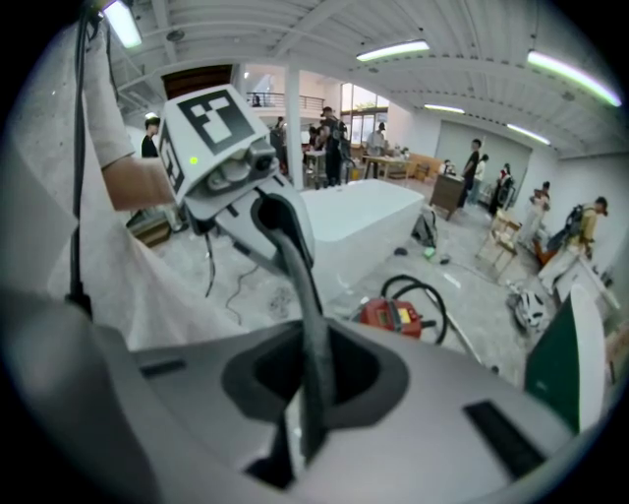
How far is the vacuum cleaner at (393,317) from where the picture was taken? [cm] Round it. 50 cm.
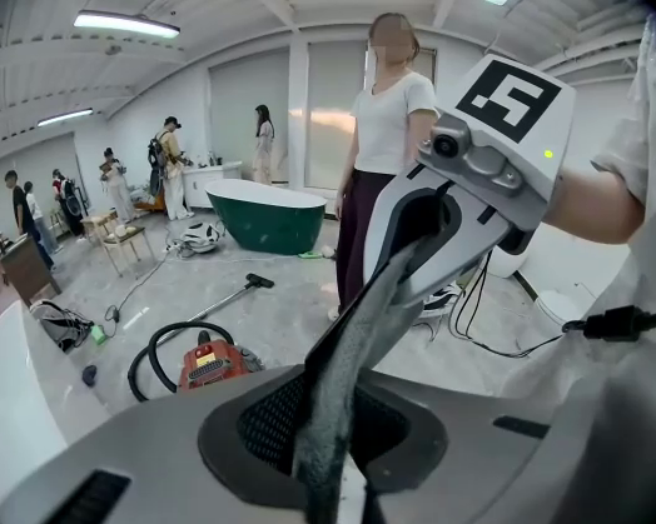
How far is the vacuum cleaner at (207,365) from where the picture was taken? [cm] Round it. 43 cm.
